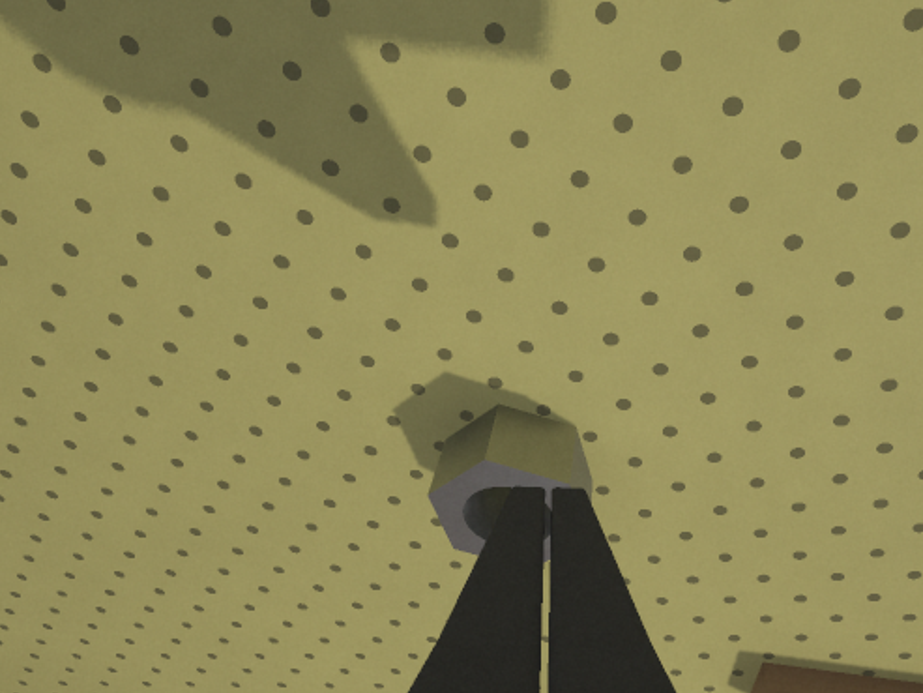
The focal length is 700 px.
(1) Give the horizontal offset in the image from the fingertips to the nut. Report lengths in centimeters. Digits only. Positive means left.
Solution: 1.2
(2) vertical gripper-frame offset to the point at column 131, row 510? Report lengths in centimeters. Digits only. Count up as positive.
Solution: -8.1
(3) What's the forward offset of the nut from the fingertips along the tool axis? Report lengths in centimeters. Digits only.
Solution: 4.1
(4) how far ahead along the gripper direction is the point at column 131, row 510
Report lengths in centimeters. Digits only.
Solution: 8.1
